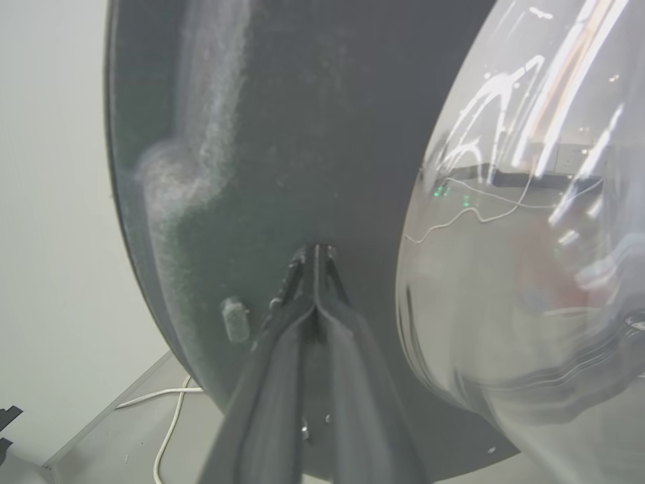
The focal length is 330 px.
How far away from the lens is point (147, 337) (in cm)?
75.1

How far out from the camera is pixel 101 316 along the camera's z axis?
2.049ft

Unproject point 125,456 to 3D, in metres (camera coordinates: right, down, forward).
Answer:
(-0.395, 0.432, 0.661)

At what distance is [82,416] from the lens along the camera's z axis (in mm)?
652

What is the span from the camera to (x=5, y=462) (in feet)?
1.641

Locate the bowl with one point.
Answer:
(575, 235)

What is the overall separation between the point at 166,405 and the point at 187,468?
0.172 metres

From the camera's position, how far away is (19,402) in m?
0.523

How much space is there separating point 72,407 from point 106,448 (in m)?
0.124

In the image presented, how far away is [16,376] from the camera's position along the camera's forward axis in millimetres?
510

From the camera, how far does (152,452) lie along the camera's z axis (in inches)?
26.47

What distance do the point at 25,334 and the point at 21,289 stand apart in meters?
0.076

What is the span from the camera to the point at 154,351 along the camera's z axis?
0.784 metres

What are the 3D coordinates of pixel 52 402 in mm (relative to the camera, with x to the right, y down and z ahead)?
(-481, 286, 581)
